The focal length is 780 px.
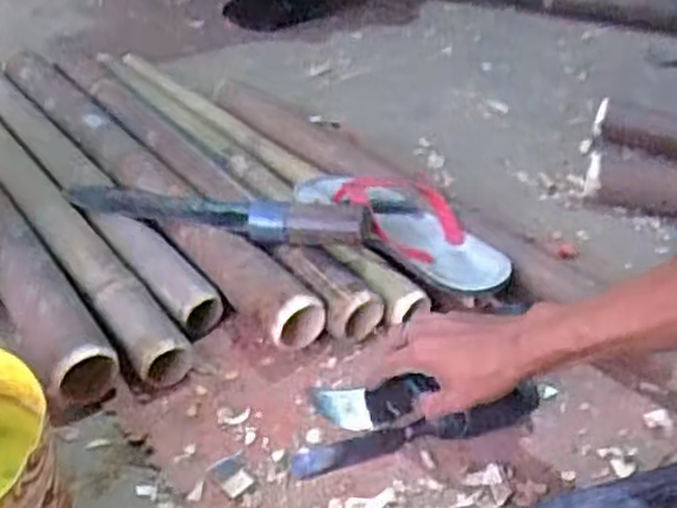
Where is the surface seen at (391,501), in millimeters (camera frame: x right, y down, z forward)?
(38, 179, 562)

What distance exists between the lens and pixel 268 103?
3.158ft

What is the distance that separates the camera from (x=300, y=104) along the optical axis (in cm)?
101.6

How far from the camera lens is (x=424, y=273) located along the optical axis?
692mm

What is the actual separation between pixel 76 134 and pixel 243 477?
1.616ft

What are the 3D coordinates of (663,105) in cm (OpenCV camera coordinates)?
(41.9, -19.1, 99.9)

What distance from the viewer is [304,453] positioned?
23.43 inches

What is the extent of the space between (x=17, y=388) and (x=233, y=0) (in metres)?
0.931

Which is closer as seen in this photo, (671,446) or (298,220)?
(671,446)

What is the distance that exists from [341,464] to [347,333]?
119 millimetres

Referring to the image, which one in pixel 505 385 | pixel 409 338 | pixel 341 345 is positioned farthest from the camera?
pixel 341 345

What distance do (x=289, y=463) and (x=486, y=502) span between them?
0.149 meters

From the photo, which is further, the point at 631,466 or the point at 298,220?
the point at 298,220

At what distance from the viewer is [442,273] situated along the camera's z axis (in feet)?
2.256

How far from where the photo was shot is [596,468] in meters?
0.587

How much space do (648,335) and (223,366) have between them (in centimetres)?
34.4

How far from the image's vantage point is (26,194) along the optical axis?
2.604 ft

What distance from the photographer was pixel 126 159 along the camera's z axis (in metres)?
0.837

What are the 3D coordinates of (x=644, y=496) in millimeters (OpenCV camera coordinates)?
(196, 155, 495)

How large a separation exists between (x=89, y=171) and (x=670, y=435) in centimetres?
61.2

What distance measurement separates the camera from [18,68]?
1.024 metres

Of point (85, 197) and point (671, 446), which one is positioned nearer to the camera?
point (671, 446)

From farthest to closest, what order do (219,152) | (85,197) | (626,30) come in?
(626,30) → (219,152) → (85,197)
